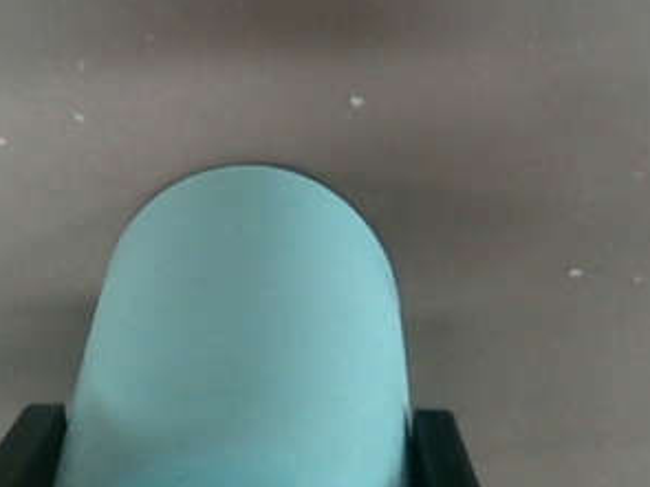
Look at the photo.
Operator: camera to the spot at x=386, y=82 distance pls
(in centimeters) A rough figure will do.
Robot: 18 cm
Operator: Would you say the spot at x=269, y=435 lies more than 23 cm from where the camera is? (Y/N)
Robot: N
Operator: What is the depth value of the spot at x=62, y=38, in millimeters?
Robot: 170 mm
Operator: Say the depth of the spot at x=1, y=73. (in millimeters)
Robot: 172 mm
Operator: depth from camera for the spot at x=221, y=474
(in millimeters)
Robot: 121 mm
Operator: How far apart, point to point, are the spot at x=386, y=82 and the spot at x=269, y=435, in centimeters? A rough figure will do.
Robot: 8 cm
